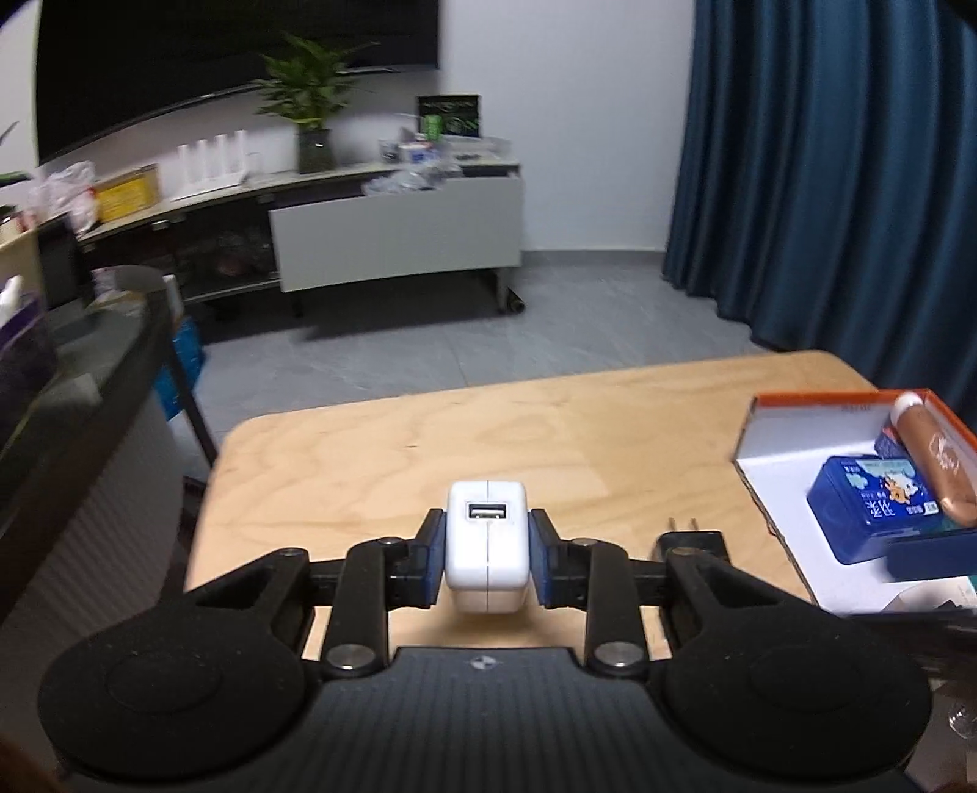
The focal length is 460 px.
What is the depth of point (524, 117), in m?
1.306
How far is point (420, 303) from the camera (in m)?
1.363
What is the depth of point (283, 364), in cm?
108.0
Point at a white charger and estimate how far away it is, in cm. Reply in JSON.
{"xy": [487, 549], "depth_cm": 12.4}
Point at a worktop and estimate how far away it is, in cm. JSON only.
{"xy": [550, 427], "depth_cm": 28.8}
